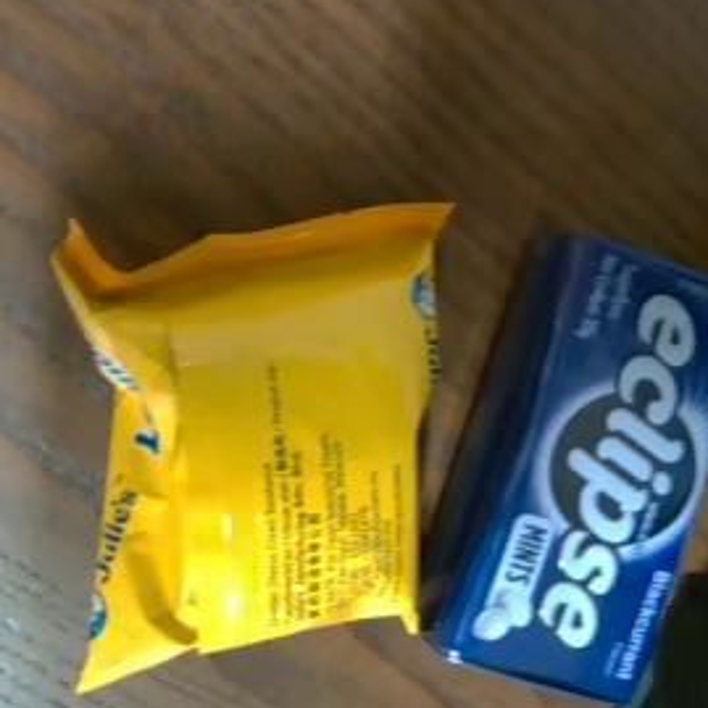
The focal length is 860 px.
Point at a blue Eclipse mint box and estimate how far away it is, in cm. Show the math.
Pixel: (606, 396)
Edges: (513, 675), (654, 256)
Apparent span = sqrt((654 - 513)**2 + (675 - 256)**2) = 442 px
Actual span ~ 7.6 cm
Distance from the camera = focal length * actual span / apparent span = 860 * 7.6 / 442 = 14.8 cm
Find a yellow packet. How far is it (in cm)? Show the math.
Pixel: (261, 338)
Edges: (251, 235), (274, 634)
Apparent span = sqrt((274 - 251)**2 + (634 - 235)**2) = 400 px
Actual span ~ 6.1 cm
Distance from the camera = focal length * actual span / apparent span = 860 * 6.1 / 400 = 13.1 cm
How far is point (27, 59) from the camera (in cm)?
14.5
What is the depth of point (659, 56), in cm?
16.4
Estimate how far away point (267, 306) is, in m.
0.129
